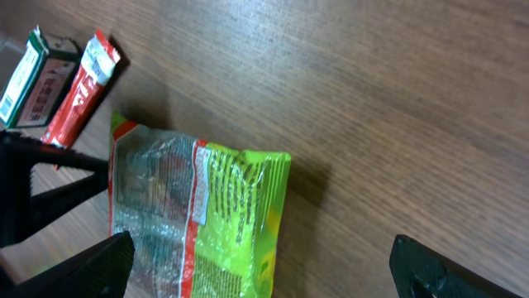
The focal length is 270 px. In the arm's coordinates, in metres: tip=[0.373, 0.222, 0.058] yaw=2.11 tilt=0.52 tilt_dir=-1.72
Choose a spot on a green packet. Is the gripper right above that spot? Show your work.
Green packet: pixel (197, 190)
Spot straight below the gripper: (310, 195)
Offset right in the image: about -0.068 m
Offset up in the image: about -0.001 m
Image right, in the arm's axes = (cos(yaw), sin(yaw)) = (cos(2.11), sin(2.11)) = (-0.513, 0.858)
Image up, in the arm's axes = (-sin(yaw), cos(yaw)) = (-0.858, -0.513)
Move = offset right * image right + offset up * image up = -0.068 * (-0.513, 0.858) + (-0.001) * (-0.858, -0.513) = (0.036, -0.058) m
New position = tip + move = (0.373, 0.222) + (0.036, -0.058) = (0.409, 0.164) m
Distance to move = sqrt(0.036^2 + (-0.058)^2) = 0.068 m
Lined up (within 0.02 m)? 0.068 >= 0.02, so no
